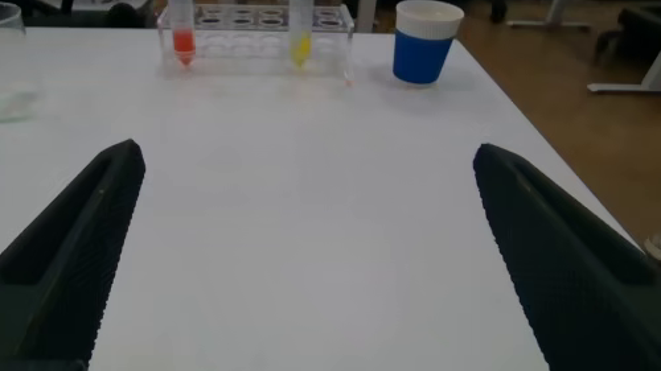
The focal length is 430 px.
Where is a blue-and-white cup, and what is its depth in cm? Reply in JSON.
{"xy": [428, 17], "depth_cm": 52.6}
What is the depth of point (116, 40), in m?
0.658
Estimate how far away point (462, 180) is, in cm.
40.2
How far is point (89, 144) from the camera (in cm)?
43.6
